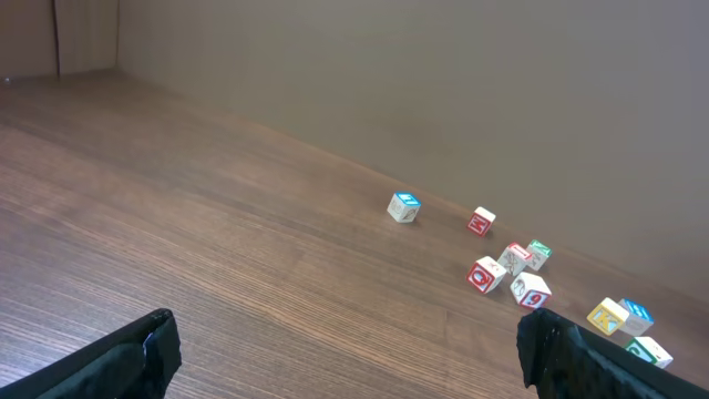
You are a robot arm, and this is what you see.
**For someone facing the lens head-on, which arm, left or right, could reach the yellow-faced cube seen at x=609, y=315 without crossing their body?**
left

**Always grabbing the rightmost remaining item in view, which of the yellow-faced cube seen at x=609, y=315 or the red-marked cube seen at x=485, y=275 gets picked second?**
the red-marked cube

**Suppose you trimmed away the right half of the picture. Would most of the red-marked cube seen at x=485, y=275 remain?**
no

